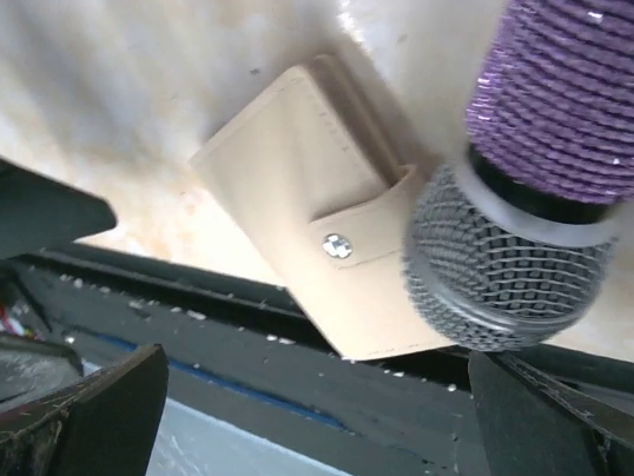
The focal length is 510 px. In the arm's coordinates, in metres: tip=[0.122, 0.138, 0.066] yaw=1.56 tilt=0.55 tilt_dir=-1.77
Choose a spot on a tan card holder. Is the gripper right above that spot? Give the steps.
Tan card holder: pixel (304, 176)
Spot straight below the gripper: (376, 275)
Error right in the image ≈ -0.028 m
Error up in the image ≈ 0.029 m
Image right, in the arm's axes = (cos(yaw), sin(yaw)) = (cos(1.56), sin(1.56)) = (0.011, 1.000)
Image up, in the arm's axes = (-sin(yaw), cos(yaw)) = (-1.000, 0.011)
Move = error right × image right + error up × image up = -0.028 × (0.011, 1.000) + 0.029 × (-1.000, 0.011) = (-0.029, -0.028) m
Goal = tip + move = (0.122, 0.138) + (-0.029, -0.028) = (0.093, 0.110) m
Length of the move = √((-0.029)² + (-0.028)²) = 0.040 m
Lined up (within 0.02 m)? 0.040 ≥ 0.02, so no
